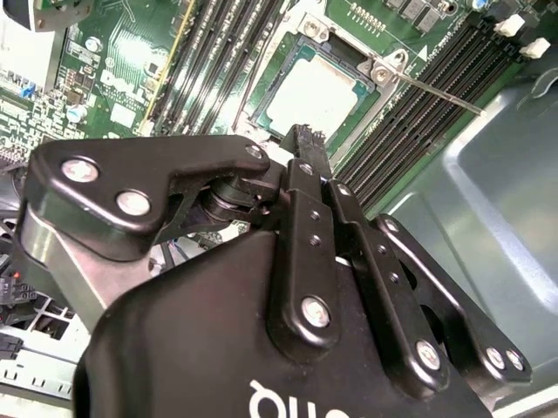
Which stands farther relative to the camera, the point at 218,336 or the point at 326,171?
the point at 326,171

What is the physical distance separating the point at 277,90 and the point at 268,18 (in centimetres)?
3.7

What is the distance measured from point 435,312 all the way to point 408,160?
14.4 centimetres

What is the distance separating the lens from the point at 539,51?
0.174 metres

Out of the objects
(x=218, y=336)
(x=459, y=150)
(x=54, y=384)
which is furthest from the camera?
(x=54, y=384)

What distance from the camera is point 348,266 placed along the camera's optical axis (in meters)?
0.100

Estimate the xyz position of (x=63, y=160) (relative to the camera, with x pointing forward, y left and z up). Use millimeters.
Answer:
(71, 44, 10)

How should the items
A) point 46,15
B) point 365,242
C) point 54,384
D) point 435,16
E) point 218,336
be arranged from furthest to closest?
point 54,384 > point 435,16 > point 46,15 > point 365,242 > point 218,336

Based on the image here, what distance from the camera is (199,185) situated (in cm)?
10.1

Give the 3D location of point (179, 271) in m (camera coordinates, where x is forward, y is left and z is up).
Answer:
(0.070, 0.020, -0.013)

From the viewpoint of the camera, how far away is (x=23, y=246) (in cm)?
7.6

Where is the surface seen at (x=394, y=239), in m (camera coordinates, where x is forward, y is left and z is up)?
(0.120, -0.041, -0.011)

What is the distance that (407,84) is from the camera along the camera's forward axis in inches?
7.99

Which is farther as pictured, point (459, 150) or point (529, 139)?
point (459, 150)

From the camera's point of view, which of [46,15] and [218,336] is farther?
[46,15]

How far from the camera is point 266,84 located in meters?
0.202

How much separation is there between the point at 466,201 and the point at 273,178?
0.128 m

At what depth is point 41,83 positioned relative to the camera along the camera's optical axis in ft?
0.648

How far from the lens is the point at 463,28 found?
0.599 ft

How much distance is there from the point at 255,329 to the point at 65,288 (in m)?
0.041

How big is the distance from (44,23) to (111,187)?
0.343ft

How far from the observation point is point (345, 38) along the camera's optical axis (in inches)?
7.26

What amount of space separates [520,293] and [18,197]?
30.9cm
